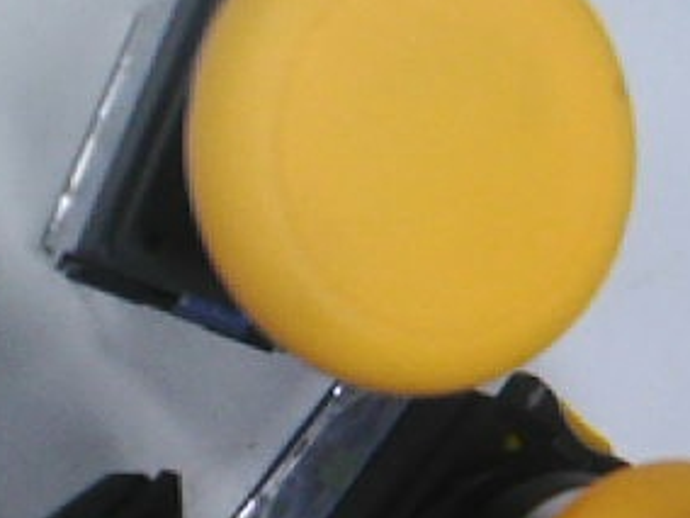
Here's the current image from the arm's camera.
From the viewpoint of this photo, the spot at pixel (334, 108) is 0.09 m away.
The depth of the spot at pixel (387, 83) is 0.09 m.
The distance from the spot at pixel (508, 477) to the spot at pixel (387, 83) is 0.06 m.
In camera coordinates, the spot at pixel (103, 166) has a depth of 0.14 m.
